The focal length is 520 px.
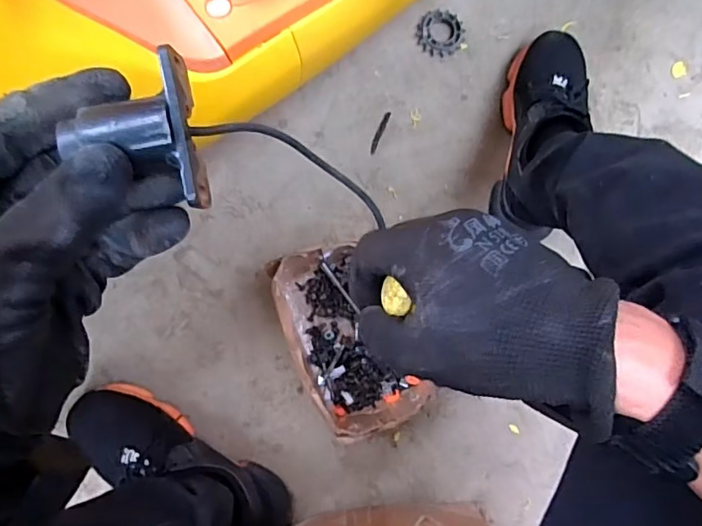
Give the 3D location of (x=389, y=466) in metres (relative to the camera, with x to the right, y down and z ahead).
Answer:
(0.048, 0.254, 0.647)

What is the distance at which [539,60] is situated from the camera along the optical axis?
655 mm

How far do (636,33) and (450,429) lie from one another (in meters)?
0.609

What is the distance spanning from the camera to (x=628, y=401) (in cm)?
19.1

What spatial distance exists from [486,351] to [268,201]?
0.510 metres

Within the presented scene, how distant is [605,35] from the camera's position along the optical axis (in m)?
0.736

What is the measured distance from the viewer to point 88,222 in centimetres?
17.8

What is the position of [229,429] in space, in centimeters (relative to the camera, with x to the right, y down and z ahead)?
(-15.1, 20.6, 64.4)

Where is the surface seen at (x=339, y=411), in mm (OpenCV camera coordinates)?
(-15, 183, 641)

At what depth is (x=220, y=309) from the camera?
66.2 centimetres

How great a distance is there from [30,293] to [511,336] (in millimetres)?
168

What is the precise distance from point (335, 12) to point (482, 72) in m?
0.354

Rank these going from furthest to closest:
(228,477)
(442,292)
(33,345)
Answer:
(228,477)
(442,292)
(33,345)

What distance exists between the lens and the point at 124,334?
650 mm

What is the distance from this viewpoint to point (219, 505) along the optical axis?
486mm

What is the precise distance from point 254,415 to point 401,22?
1.832 ft

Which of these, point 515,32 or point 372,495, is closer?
point 372,495

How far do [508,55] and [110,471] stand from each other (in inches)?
28.65

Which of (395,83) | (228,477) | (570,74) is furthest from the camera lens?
(395,83)

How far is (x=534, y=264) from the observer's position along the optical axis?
8.64 inches

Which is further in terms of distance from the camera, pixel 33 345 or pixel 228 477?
pixel 228 477

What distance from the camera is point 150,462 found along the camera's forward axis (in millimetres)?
553

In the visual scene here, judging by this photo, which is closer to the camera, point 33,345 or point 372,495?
point 33,345
